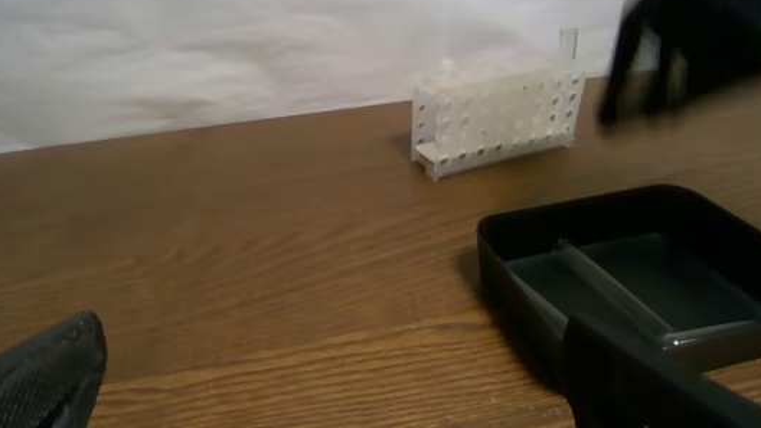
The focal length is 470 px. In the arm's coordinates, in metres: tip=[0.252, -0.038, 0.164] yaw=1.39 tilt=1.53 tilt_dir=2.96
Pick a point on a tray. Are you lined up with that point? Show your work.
Tray: at (642, 275)
Going straight down, the gripper lands: below the picture
Offset right in the picture ≈ 0.211 m
Offset up in the picture ≈ 0.210 m
Picture right, in the arm's axes = (cos(yaw), sin(yaw)) = (cos(1.39), sin(1.39)) = (0.180, 0.984)
Picture up, in the arm's axes = (-sin(yaw), cos(yaw)) = (-0.984, 0.180)
Move = offset right · picture right + offset up · picture up = 0.211 · (0.180, 0.984) + 0.210 · (-0.984, 0.180) = (-0.169, 0.245) m
Target = tip + move = (0.252, -0.038) + (-0.169, 0.245) = (0.083, 0.207) m
Length of the move = √((-0.169)² + 0.245²) = 0.298 m
Lined up (within 0.02 m)? 0.298 ≥ 0.02, so no
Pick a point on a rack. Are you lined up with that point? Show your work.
Rack: at (497, 124)
Going straight down, the gripper lands: below the picture
Offset right in the picture ≈ 0.144 m
Offset up in the picture ≈ 0.388 m
Picture right, in the arm's axes = (cos(yaw), sin(yaw)) = (cos(1.39), sin(1.39)) = (0.180, 0.984)
Picture up, in the arm's axes = (-sin(yaw), cos(yaw)) = (-0.984, 0.180)
Move = offset right · picture right + offset up · picture up = 0.144 · (0.180, 0.984) + 0.388 · (-0.984, 0.180) = (-0.356, 0.212) m
Target = tip + move = (0.252, -0.038) + (-0.356, 0.212) = (-0.104, 0.174) m
Length of the move = √((-0.356)² + 0.212²) = 0.414 m
Lined up (within 0.02 m)? 0.414 ≥ 0.02, so no
